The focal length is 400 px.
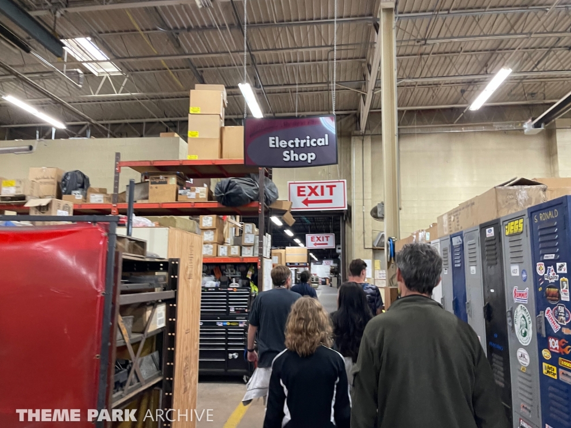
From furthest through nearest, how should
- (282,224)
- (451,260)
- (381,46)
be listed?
(282,224)
(381,46)
(451,260)

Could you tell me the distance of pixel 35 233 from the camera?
1.87m

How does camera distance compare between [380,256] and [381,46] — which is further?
[380,256]

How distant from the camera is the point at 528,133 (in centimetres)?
1087

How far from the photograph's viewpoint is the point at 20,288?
1.80 m

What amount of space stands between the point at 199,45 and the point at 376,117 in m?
6.12

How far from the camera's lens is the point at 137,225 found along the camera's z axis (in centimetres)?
346

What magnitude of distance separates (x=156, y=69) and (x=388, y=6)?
6.25 m

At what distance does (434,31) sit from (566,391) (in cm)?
840

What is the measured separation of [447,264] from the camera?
142 inches

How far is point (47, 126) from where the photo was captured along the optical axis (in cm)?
1353

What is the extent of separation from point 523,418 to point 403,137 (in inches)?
436

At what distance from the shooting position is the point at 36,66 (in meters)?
9.80

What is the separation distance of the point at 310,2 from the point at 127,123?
8.32 m

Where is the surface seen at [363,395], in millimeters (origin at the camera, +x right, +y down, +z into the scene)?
(333, 775, 1698)

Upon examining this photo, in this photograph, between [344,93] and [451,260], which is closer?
[451,260]

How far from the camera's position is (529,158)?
473 inches

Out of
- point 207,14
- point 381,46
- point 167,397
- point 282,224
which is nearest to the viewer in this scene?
point 167,397

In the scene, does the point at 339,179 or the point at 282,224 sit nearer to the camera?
the point at 339,179

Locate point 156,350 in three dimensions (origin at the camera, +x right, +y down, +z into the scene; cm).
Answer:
(-88, 94, 273)

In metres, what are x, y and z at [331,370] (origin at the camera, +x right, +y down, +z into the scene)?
(0.26, 0.87, 2.22)

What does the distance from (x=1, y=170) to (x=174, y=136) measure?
18.8 ft

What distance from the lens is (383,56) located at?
594 centimetres
